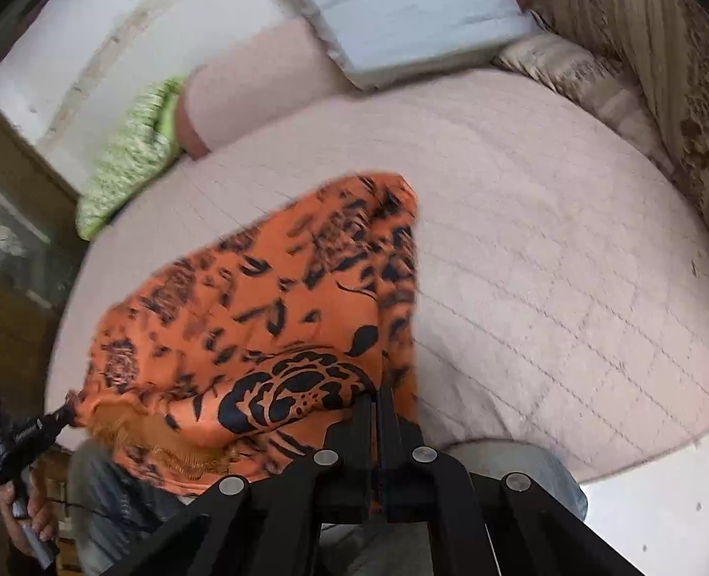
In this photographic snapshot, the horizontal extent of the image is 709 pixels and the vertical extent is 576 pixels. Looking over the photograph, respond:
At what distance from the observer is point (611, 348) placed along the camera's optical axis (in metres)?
0.15

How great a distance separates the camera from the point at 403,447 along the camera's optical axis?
76 mm

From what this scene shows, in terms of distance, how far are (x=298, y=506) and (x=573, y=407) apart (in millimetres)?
183

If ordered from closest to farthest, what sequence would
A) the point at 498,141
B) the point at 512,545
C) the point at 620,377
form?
the point at 512,545 → the point at 620,377 → the point at 498,141

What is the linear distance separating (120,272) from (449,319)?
2.182ft

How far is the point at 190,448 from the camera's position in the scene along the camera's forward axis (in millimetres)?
165

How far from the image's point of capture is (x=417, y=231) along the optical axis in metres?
0.27

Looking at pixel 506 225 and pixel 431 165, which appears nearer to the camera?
pixel 506 225

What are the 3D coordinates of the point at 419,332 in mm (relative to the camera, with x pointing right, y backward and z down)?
(48, -216, 32)

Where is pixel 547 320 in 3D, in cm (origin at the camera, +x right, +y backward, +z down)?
(13.4, -17.9, 2.0)

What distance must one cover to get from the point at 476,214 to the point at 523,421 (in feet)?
0.58

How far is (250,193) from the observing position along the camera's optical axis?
43.2 cm

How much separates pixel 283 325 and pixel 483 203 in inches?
7.95

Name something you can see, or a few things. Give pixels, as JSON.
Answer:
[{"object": "striped beige cushion", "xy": [576, 76]}, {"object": "white pillow", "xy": [412, 21]}]

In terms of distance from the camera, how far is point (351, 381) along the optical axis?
0.13 m

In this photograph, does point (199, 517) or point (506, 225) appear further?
point (506, 225)

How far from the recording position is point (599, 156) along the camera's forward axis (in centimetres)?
22.9

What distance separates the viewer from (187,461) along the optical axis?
6.35 inches
